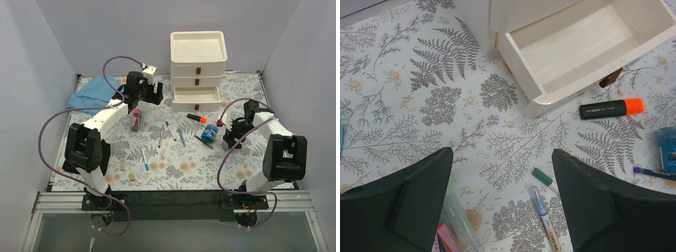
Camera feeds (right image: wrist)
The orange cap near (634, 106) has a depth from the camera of 33 cm.
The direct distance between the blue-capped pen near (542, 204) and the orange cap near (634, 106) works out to 22 cm.
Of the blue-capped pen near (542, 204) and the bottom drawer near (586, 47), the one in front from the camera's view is the blue-capped pen.
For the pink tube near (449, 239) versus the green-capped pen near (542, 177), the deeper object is the green-capped pen.
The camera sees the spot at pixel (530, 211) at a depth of 30 cm.
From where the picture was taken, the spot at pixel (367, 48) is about 32 cm away.
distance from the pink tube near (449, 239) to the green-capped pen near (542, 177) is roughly 15 cm
